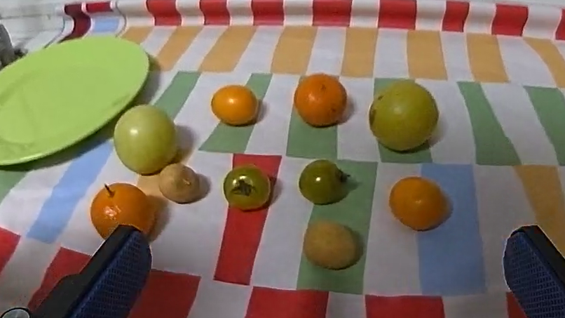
<question>Disregarding distance from the camera, which is smaller: the small tan round fruit at x=330, y=245 or the orange at x=319, y=95?</question>
<answer>The small tan round fruit.</answer>
<question>The small tan round fruit at x=330, y=245 is fixed in place; which horizontal direction should the lime green plate at x=62, y=93 be shifted to reach it?</question>
<answer>Right.</answer>
<question>I'm trying to figure out the layout here. Is the lime green plate at x=62, y=93 on the left or the right of the orange at x=319, y=95 in the photo?</question>
<answer>Left.</answer>
